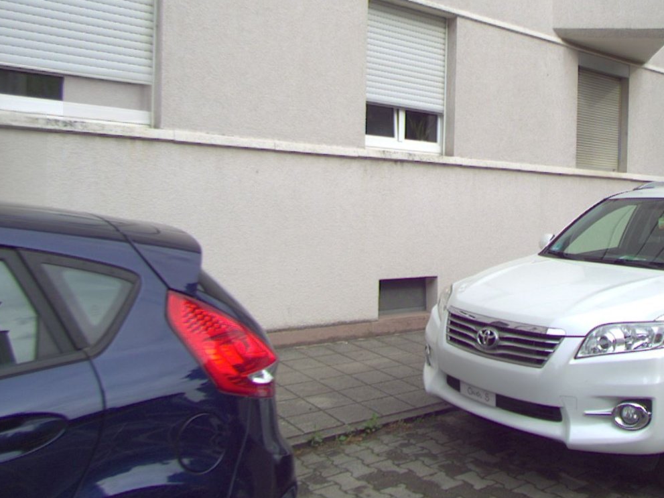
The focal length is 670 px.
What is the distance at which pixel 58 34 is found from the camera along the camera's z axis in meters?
5.28

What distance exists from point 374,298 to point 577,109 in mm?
4033

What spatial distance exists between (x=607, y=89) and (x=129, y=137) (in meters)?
6.59

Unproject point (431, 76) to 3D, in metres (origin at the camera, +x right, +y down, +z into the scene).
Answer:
(1.11, -1.83, 7.21)

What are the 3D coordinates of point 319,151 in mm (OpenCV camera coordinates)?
(-97, -893, 6337)

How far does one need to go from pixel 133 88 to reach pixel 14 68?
1.10 meters

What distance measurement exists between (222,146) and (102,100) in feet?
3.40

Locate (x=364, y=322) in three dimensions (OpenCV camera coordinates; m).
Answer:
(0.34, 0.70, 6.70)

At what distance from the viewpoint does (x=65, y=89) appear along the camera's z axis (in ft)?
17.7

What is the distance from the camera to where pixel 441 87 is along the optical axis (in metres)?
7.31

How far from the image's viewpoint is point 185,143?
573 centimetres

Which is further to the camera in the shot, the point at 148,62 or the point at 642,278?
the point at 148,62

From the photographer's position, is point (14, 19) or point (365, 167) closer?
point (14, 19)

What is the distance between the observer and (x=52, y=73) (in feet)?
17.3

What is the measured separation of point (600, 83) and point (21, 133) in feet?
23.3

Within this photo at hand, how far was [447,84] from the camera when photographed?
7.35m

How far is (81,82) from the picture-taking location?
5.81 m

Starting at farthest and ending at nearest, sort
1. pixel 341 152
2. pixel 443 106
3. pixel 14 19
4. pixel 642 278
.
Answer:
pixel 443 106, pixel 341 152, pixel 14 19, pixel 642 278

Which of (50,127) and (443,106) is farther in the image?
(443,106)

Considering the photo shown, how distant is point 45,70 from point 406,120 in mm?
3829

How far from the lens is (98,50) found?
543 cm

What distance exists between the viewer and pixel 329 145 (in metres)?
6.42

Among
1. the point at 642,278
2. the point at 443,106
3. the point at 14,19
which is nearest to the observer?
the point at 642,278
